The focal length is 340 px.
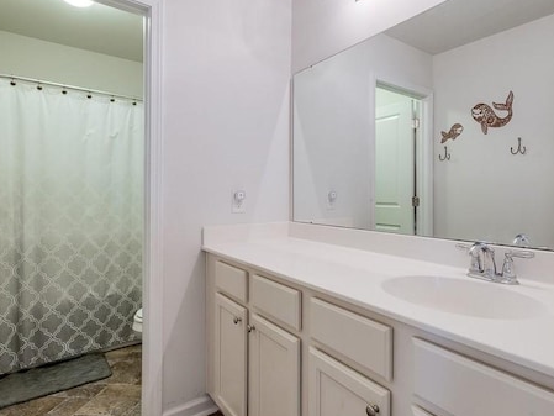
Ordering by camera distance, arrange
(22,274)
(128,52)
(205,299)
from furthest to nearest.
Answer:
(128,52)
(22,274)
(205,299)

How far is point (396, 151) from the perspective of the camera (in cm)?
155

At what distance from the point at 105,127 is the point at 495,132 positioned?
256 centimetres

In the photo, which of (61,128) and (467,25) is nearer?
(467,25)

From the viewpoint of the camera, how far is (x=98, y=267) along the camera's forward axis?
2643mm

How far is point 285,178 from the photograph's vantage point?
2.08 meters

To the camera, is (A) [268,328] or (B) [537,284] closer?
(B) [537,284]

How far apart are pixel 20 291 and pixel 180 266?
1.35 metres

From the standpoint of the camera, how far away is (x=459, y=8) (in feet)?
4.11

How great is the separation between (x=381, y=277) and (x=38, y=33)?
9.40ft

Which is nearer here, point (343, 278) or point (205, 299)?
point (343, 278)

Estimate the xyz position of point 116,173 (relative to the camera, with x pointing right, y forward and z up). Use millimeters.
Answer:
(-1178, 2731, 257)

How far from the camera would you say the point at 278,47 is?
80.9 inches

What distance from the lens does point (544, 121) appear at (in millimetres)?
1059

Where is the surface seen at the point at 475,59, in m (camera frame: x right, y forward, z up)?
(0.77, 1.25, 0.57)

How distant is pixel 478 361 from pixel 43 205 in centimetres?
268

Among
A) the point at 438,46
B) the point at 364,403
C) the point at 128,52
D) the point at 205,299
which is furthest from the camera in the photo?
the point at 128,52

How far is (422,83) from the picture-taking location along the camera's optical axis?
4.69 ft

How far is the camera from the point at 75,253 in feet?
8.44

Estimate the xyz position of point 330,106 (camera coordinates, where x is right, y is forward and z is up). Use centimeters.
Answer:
(31, 191, 57)

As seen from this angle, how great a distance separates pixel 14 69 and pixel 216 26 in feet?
5.51

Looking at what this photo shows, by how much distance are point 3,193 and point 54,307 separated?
81 cm

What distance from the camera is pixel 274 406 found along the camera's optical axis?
4.09 feet
